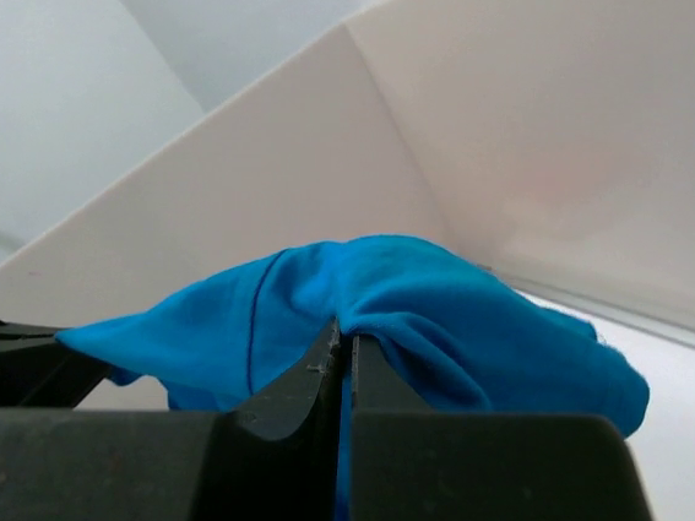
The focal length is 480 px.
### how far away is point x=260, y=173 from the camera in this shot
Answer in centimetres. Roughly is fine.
79

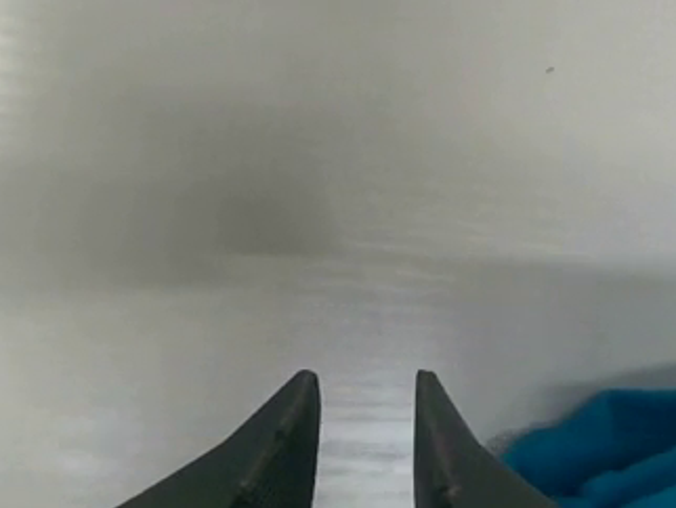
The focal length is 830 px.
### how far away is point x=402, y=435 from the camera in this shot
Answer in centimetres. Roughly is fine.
19

